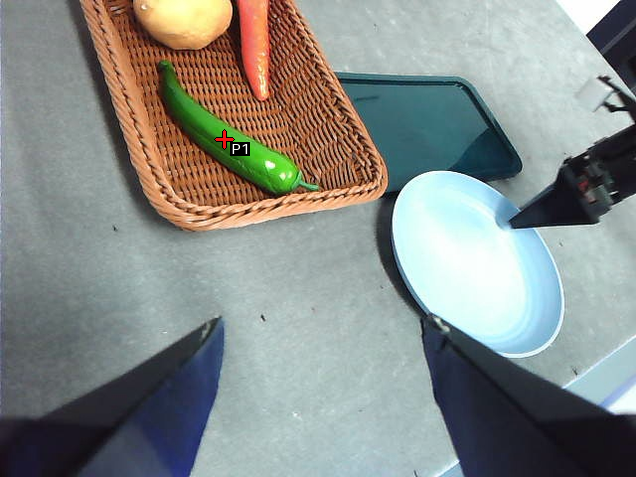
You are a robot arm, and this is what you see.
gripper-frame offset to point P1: 7.9 cm left, then 2.1 cm up, then 24.0 cm forward
